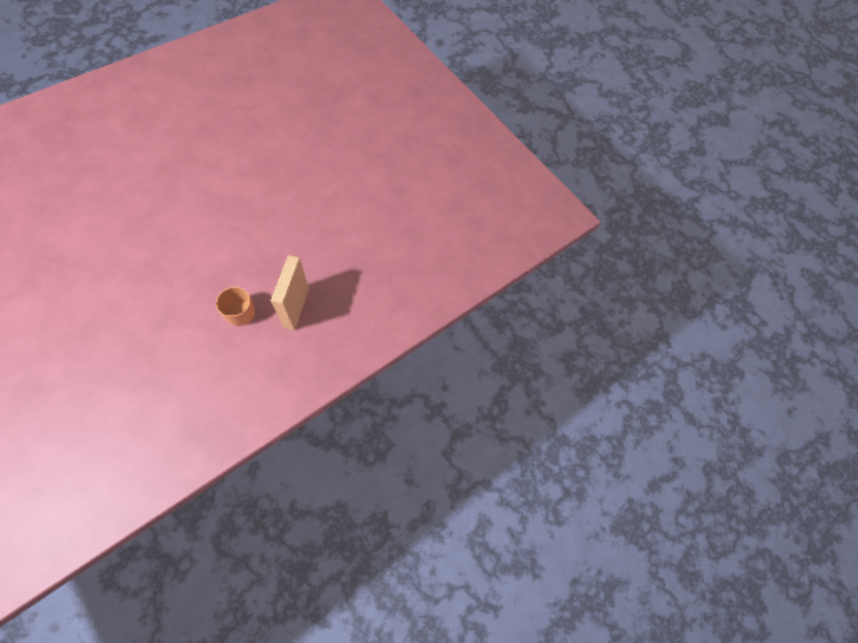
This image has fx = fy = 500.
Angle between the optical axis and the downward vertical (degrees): 24
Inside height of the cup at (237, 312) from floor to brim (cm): 4.4
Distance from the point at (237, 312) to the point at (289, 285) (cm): 15.4
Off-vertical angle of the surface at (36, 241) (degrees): 90
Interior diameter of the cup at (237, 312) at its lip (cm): 5.4
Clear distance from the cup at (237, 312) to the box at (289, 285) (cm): 5.5
